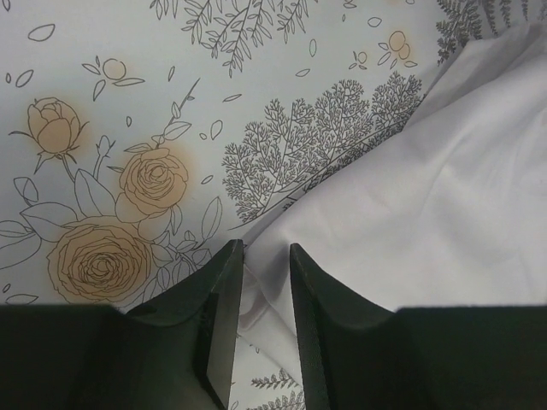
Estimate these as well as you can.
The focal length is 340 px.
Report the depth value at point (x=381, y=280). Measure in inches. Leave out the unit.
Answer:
7.2
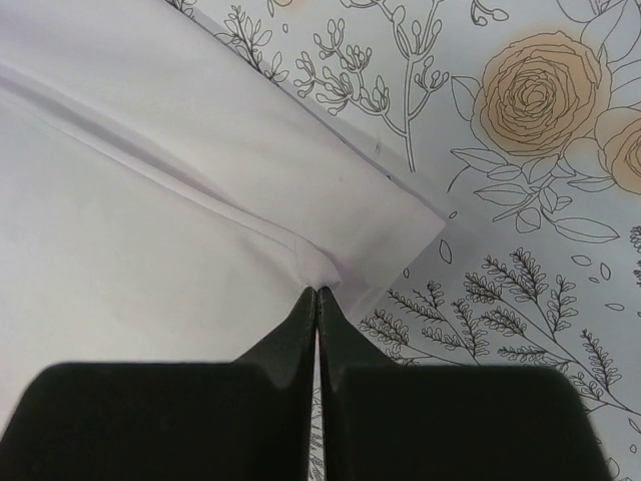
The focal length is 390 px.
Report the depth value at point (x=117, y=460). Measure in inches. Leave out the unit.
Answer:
1.1
